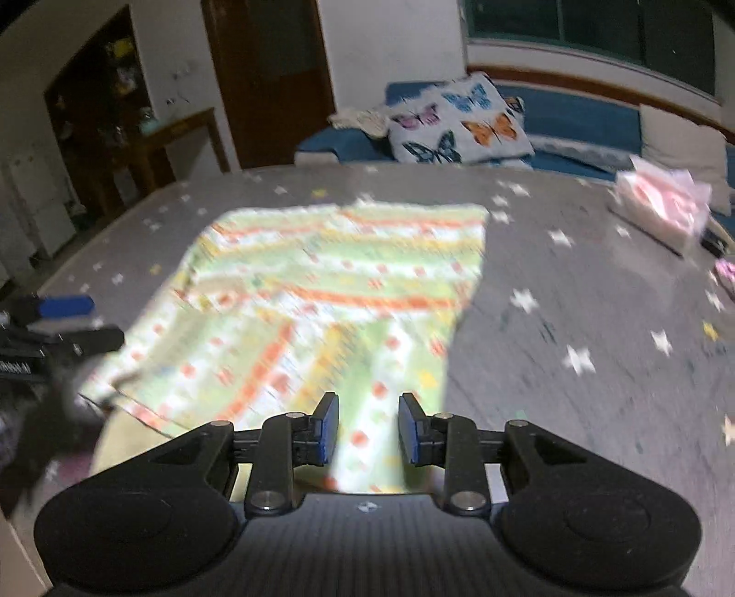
Is pixel (202, 119) farther from the camera than pixel (355, 268), or is it the other way around? Return JSON.
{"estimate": "pixel (202, 119)"}
Distance of pixel (276, 159) from the lens? Use centimeters. Return JSON.
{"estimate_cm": 229}
Could you check if pixel (136, 163) is closer to the camera than 87 centimetres? Return JSON.
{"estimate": false}
I'd like the distance from the camera to pixel (455, 453). Use centimeters. Return JSON.
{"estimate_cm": 8}
What's the camera depth reading for pixel (402, 472)? Use centimeters. Return JSON.
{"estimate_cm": 16}
Measure the straight-line distance from pixel (296, 181) to pixel (276, 159). Use centimeters. Return JSON.
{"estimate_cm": 208}
Would pixel (296, 181) be more than 30 centimetres from the camera in this shot? Return JSON.
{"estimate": true}
